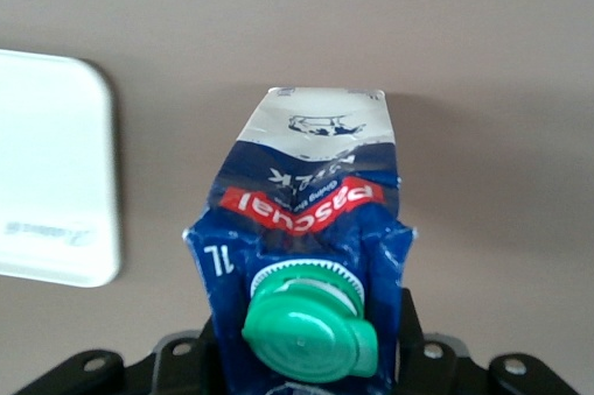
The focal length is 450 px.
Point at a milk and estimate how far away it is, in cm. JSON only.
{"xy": [308, 253], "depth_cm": 12.1}
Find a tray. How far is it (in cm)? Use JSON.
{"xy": [40, 164], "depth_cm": 39.5}
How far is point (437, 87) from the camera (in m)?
0.352
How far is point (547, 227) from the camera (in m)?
0.375
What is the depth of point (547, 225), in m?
0.375
